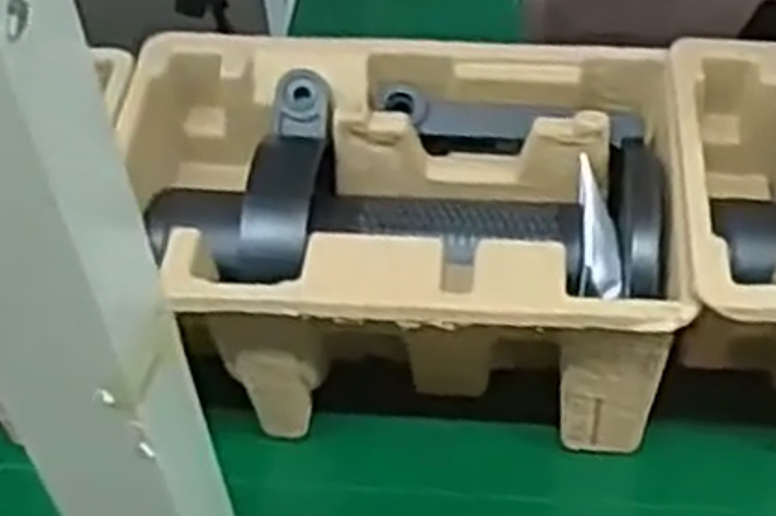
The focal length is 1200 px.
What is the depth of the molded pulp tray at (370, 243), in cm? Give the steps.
Edge pixels: (150, 243), (681, 243)
Actual size ≈ 22.0 cm
Apparent size = 681 − 150 = 531 px
Distance = focal length × actual size / apparent size = 1200 × 22.0 / 531 = 49.7 cm
